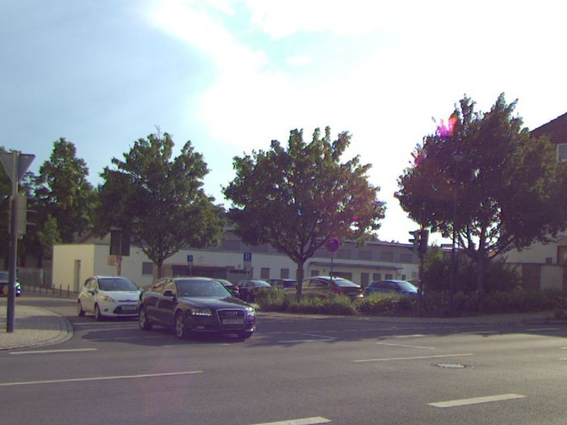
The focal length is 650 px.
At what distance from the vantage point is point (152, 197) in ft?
119

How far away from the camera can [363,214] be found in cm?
2808

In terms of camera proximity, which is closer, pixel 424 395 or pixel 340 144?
pixel 424 395

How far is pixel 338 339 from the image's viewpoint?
14.4 m

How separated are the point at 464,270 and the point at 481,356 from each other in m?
19.3

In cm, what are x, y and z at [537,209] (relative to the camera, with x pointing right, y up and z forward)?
(1027, 8, 2614)

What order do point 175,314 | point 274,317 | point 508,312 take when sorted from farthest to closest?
point 508,312 → point 274,317 → point 175,314

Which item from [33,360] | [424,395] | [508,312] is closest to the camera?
[424,395]

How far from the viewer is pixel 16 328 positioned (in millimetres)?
15155

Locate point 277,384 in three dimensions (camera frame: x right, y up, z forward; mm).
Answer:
(-81, -2177, 8369)

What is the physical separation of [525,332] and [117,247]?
97.7ft

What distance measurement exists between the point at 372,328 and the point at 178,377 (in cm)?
945

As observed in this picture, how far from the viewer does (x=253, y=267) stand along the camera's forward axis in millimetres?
54778

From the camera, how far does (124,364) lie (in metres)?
10.0

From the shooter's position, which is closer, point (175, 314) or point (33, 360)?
point (33, 360)

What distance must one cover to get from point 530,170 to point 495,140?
7.92ft

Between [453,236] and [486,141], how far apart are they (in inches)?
185

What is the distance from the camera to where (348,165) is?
29897mm

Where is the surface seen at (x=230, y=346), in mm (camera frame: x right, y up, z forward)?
(-1012, -2482, 12285)

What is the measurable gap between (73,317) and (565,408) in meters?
16.0

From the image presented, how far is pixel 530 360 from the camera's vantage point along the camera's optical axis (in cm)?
1107

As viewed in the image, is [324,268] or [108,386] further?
[324,268]

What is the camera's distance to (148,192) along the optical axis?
37011mm
